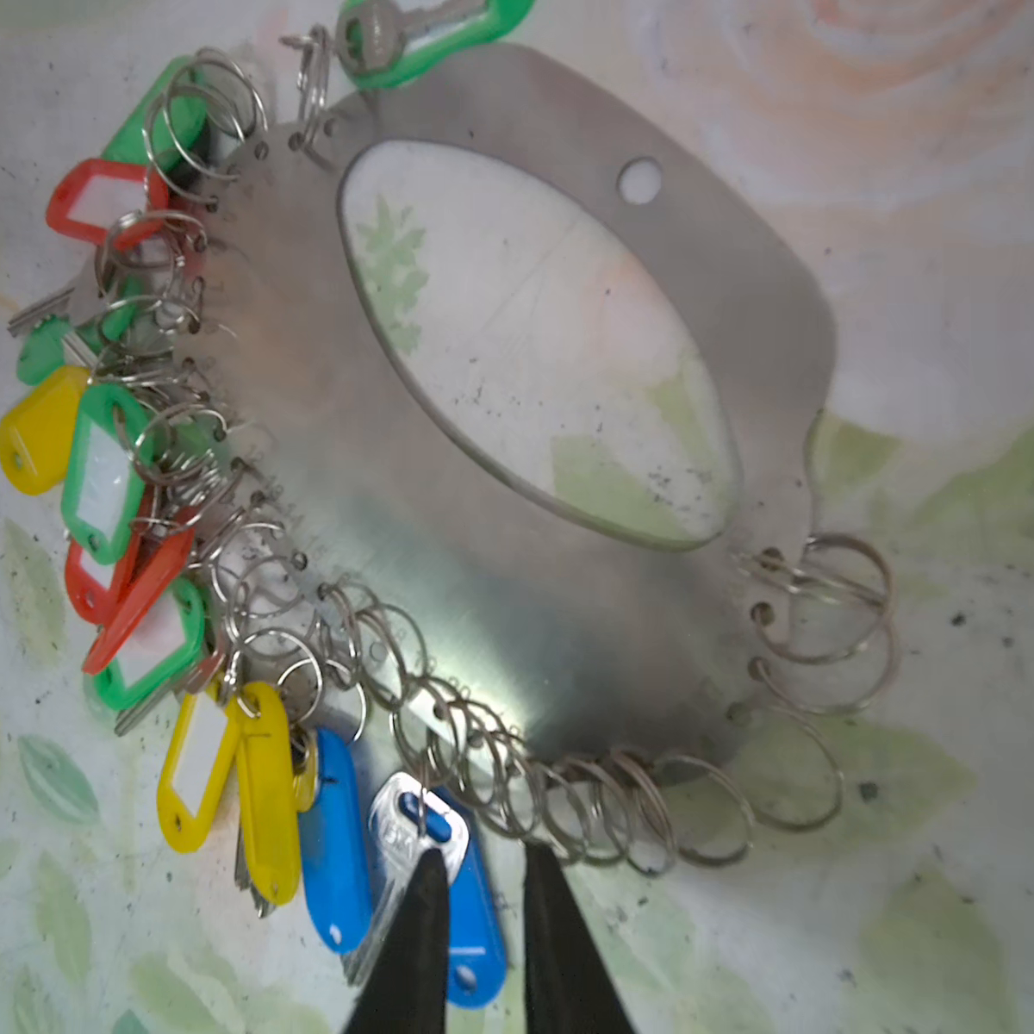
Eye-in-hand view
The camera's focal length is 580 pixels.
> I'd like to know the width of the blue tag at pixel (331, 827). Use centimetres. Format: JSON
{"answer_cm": 1.6}
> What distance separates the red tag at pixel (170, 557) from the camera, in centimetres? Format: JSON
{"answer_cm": 14.5}
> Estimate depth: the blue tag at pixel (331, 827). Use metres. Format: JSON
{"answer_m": 0.138}
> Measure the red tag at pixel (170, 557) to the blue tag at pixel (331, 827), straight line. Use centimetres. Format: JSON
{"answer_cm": 7.4}
